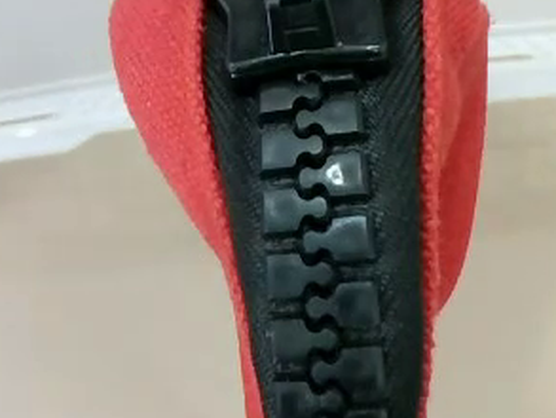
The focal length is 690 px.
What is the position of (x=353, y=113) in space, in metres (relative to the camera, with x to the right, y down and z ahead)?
(0.009, -0.011, 0.080)

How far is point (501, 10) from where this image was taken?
318 mm

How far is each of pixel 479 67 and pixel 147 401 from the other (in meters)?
0.360

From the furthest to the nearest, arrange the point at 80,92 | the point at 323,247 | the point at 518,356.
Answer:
the point at 518,356
the point at 80,92
the point at 323,247

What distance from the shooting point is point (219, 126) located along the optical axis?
0.093 m

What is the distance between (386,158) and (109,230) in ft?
1.062

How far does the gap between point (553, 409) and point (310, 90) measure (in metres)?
0.381

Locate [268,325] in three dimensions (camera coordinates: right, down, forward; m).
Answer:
(-0.001, 0.014, 0.080)

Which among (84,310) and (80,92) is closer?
(80,92)

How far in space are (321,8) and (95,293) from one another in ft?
1.137

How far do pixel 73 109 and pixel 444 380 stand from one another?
260mm

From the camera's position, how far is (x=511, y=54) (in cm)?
28.6

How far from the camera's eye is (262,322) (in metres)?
0.081

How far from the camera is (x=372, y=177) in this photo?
0.261 feet

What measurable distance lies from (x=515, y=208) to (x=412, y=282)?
0.294m

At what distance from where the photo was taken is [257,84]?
0.084m

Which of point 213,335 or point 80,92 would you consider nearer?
point 80,92

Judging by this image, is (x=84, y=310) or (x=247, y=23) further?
(x=84, y=310)

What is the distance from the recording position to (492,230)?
0.361m

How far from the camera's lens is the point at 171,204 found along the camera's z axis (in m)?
0.376

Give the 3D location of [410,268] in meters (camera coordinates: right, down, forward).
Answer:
(0.016, 0.007, 0.083)

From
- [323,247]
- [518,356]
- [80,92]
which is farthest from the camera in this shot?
[518,356]

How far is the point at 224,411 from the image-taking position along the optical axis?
418 millimetres
